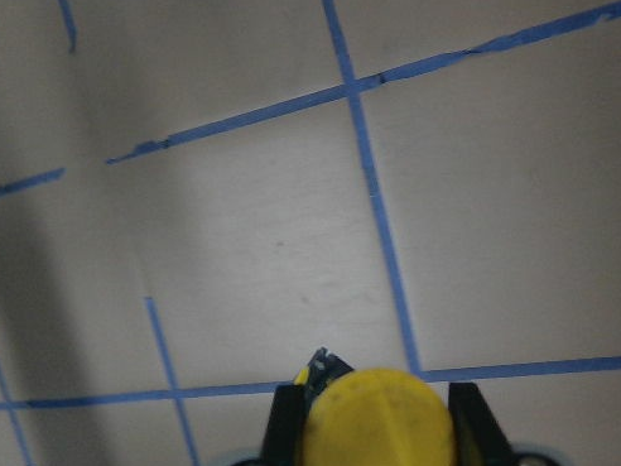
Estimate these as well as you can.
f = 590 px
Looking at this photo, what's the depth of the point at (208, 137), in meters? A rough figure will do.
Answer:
0.50
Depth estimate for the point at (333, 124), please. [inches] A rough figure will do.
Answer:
18
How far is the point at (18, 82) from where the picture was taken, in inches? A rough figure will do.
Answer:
22
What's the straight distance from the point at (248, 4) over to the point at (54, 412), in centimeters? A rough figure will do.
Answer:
49
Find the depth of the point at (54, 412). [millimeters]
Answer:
669
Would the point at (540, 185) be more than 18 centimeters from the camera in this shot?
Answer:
Yes
